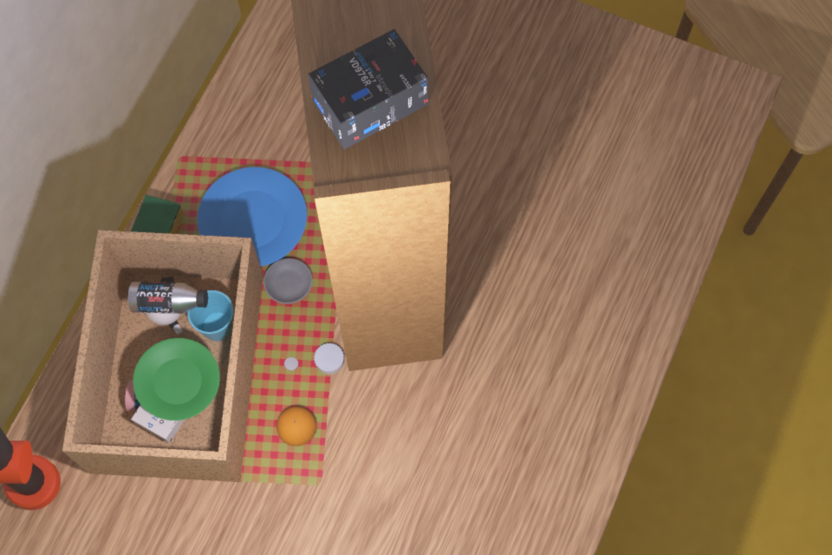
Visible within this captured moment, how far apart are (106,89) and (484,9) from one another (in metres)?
0.807

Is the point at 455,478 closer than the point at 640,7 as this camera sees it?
Yes

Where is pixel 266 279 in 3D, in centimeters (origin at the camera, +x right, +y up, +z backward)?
(-26.9, -0.4, -224.5)

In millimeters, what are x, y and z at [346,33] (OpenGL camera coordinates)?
(-89, 312, -1600)

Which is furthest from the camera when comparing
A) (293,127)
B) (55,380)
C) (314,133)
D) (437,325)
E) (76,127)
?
(76,127)

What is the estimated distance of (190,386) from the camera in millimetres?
2093

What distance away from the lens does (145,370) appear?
2.089 meters

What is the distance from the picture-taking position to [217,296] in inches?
85.67

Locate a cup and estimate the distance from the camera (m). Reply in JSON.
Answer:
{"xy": [213, 316], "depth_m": 2.228}

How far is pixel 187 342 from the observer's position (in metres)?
2.106

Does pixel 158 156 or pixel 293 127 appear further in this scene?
pixel 158 156

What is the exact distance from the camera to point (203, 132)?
7.769 feet

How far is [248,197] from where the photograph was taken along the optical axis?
231.4 centimetres

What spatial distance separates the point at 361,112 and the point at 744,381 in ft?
5.294

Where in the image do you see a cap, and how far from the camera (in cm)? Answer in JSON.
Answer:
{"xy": [329, 358], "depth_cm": 218.7}

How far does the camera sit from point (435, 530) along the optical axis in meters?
2.097

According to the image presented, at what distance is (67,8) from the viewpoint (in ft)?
7.634

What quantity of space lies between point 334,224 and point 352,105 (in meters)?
0.177

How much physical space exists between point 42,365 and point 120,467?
0.853 metres
